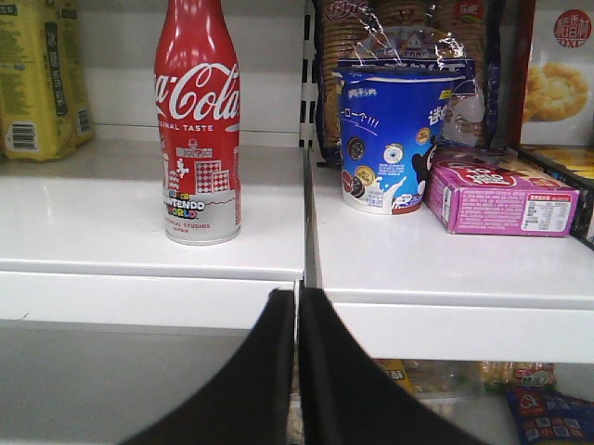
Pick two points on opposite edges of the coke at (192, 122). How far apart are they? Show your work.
True size ~ 4.8 cm
Edge pixels: (159, 123), (239, 122)
Size in the image = sqrt((239 - 159)**2 + (123 - 122)**2) = 80 px
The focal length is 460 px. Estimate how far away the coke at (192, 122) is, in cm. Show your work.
Depth = focal length * true size / size in the image = 460 * 4.8 / 80 = 27.6 cm
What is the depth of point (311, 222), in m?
0.365
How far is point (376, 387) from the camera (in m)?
0.073
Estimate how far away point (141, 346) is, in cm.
67.0
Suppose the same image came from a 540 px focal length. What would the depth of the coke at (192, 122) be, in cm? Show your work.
Depth = focal length * true size / size in the image = 540 * 4.8 / 80 = 32.4 cm
